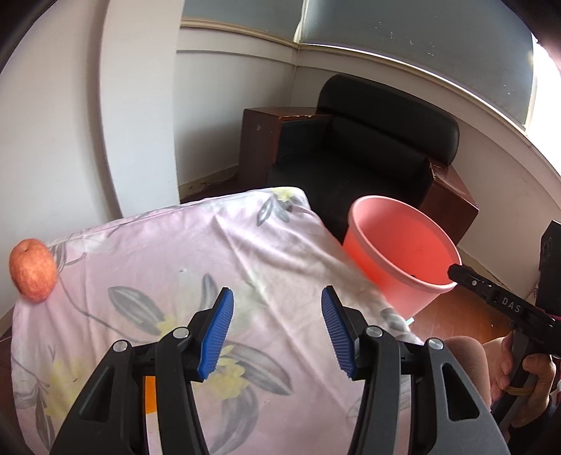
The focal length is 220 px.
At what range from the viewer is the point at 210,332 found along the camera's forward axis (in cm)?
8.0

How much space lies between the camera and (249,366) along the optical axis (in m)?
0.17

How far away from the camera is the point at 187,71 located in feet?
2.40

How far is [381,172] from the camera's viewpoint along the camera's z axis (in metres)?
0.95

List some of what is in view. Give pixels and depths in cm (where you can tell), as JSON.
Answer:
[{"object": "pink plastic bin", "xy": [400, 252], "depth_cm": 42.2}, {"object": "reddish apple", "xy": [33, 270]}, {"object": "black armchair", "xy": [372, 147], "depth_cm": 94.1}, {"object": "pale pink floral cloth", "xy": [182, 252], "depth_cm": 25.7}]

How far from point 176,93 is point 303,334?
1.09 m

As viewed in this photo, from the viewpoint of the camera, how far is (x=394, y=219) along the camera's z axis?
40.0 centimetres

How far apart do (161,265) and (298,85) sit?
1.58 m

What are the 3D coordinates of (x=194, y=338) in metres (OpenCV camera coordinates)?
(-0.033, 0.040, 0.074)

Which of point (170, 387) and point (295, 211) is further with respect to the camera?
point (295, 211)

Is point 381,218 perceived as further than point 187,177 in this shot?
No

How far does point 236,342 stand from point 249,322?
0.03 metres

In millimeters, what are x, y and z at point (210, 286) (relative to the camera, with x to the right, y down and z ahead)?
(-77, 55, 231)

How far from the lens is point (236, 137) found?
1.25 m

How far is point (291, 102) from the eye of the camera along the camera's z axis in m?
1.42

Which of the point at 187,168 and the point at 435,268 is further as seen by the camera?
the point at 187,168

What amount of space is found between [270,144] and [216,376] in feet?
2.52

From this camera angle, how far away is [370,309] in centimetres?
23.1
